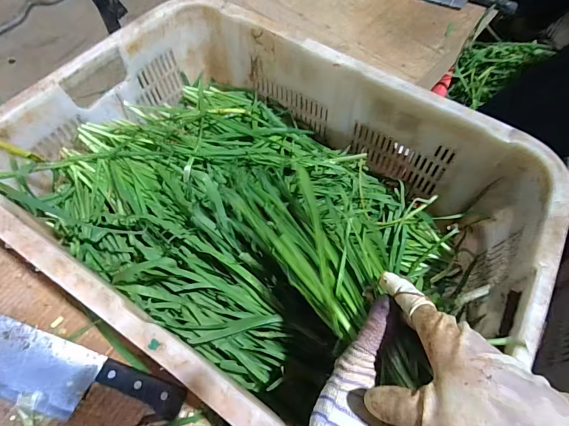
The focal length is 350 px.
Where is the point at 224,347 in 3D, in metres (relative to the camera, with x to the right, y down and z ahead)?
(-0.071, 0.162, 0.429)

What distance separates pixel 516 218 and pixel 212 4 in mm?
578

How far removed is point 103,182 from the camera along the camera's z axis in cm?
49.5

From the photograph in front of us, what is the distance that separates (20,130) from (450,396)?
0.57 metres

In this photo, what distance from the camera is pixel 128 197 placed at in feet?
1.63

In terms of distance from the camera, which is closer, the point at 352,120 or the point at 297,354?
the point at 297,354

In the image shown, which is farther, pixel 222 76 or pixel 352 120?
pixel 222 76

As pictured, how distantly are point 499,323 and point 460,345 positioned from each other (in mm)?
230

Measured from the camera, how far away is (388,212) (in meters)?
0.58

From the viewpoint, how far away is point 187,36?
62.2 centimetres

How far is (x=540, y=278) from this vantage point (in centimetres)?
35.3

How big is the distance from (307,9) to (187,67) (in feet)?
0.91

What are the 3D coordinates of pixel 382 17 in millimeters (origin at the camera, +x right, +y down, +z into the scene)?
(205, -406, 703)

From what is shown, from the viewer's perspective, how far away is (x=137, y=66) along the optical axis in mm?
585

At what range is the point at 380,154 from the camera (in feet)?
2.00

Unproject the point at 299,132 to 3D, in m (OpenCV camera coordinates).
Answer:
(0.028, -0.145, 0.621)

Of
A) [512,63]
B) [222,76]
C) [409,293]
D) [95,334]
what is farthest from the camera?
[512,63]

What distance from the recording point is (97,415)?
0.39 meters

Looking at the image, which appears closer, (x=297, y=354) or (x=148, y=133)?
(x=297, y=354)

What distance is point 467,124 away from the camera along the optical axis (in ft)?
1.49

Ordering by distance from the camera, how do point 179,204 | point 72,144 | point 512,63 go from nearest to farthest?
point 179,204
point 72,144
point 512,63

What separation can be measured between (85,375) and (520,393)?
411mm

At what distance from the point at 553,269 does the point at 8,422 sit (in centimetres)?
59.8
